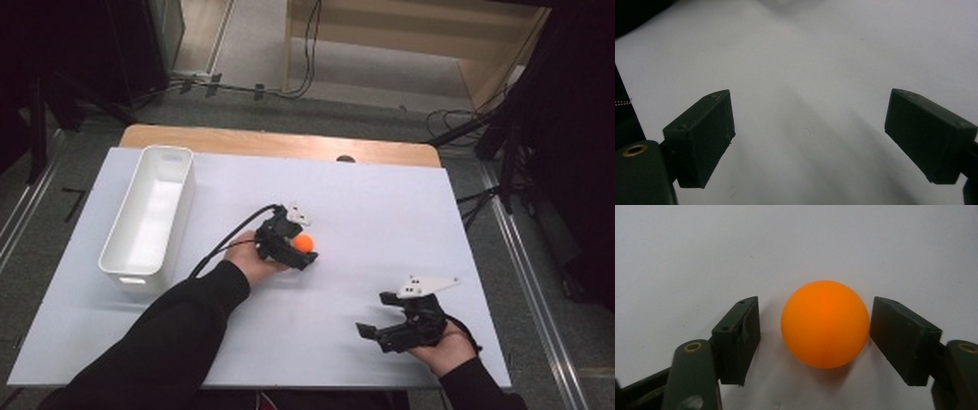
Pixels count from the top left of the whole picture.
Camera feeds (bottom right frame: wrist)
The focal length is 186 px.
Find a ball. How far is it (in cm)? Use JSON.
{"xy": [825, 324], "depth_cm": 7.2}
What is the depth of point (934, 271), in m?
0.124
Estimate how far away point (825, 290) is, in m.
0.077
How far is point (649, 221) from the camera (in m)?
0.135
